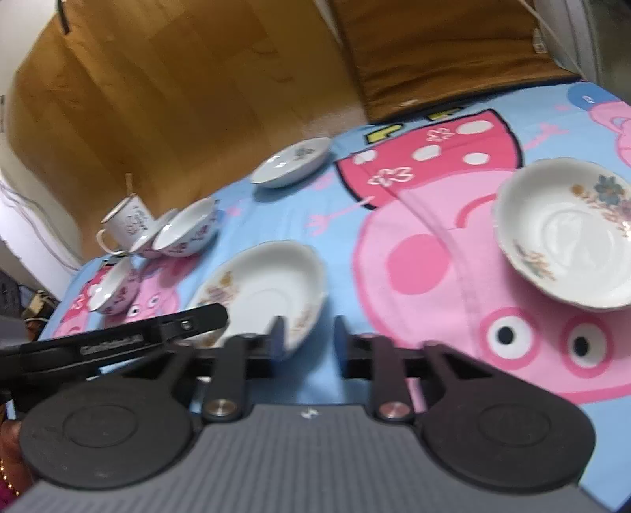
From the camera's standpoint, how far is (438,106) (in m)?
0.333

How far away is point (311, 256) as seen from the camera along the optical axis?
7.01 inches

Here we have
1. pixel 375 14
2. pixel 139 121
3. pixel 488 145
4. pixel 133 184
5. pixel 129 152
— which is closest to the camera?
pixel 488 145

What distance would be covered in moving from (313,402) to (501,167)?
224mm

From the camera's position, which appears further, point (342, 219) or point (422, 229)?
point (342, 219)

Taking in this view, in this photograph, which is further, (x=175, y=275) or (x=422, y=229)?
(x=175, y=275)

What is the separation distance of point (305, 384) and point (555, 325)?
0.464ft

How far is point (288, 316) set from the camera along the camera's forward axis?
172mm

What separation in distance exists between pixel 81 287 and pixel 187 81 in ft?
1.589

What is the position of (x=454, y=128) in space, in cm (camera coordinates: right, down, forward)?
(16.4, -13.9, 27.6)

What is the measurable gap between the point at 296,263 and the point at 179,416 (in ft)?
0.461

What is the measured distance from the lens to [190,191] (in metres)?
0.528

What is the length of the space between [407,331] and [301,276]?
0.237 feet

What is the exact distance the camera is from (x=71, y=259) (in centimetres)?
69.4

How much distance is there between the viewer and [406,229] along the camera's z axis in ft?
0.665

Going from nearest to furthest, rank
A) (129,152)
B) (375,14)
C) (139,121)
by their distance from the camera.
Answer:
(375,14), (139,121), (129,152)

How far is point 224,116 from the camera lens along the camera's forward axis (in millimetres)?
466

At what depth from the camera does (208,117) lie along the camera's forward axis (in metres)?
0.466

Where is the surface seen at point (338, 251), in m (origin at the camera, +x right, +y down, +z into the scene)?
(0.024, -0.001, 0.221)

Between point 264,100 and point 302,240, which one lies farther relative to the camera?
point 264,100

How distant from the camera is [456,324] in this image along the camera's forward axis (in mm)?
138

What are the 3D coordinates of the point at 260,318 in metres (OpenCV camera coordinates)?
(-0.029, 0.040, 0.180)

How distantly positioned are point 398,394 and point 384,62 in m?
0.469
